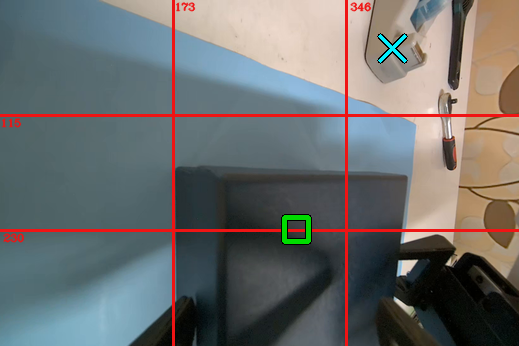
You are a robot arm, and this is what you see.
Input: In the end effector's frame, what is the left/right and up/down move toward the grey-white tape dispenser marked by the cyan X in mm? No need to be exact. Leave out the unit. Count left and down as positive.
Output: [-104, -110]
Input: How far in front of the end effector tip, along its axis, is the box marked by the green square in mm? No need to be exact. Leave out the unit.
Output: 12
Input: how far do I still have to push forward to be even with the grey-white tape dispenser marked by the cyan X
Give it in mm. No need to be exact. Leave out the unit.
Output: 177
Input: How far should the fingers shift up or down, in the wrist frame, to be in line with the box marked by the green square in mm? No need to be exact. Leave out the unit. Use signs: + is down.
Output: -33
